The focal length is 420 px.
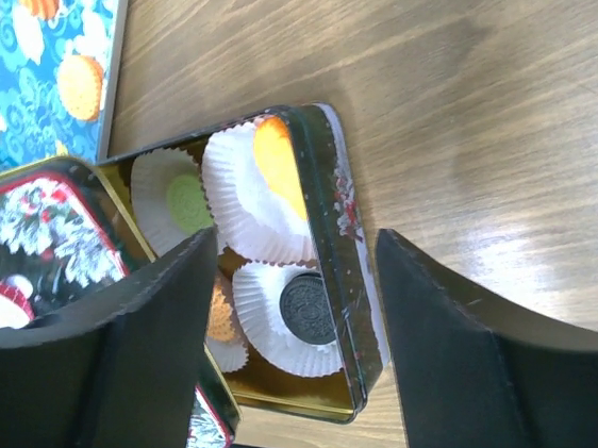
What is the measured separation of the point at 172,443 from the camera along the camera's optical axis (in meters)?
0.102

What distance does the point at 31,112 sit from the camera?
0.363 m

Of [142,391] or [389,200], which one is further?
[389,200]

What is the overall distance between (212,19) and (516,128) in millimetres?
194

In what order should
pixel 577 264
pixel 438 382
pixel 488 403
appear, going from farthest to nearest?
pixel 577 264 → pixel 438 382 → pixel 488 403

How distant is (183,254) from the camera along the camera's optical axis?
0.115 m

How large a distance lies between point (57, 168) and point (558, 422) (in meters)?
0.156

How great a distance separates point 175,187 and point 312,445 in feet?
0.715

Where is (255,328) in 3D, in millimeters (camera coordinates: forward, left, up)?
(265, 28, -67)

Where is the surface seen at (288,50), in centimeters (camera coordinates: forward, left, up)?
(24.1, 0.6, 10.2)

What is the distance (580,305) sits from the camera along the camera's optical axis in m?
0.186

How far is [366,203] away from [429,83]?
70 millimetres

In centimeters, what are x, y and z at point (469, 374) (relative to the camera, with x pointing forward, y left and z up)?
(7.4, -3.1, -2.7)

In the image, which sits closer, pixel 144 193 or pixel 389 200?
pixel 389 200

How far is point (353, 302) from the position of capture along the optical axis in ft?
0.746

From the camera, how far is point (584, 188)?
0.179 m

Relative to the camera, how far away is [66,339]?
0.055 metres

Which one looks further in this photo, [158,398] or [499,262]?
[499,262]

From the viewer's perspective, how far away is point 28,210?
148 mm

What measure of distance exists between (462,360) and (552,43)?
16.3 centimetres

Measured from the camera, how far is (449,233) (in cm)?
21.1

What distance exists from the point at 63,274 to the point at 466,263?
0.184 metres

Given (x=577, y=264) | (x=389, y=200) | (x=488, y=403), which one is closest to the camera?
(x=488, y=403)
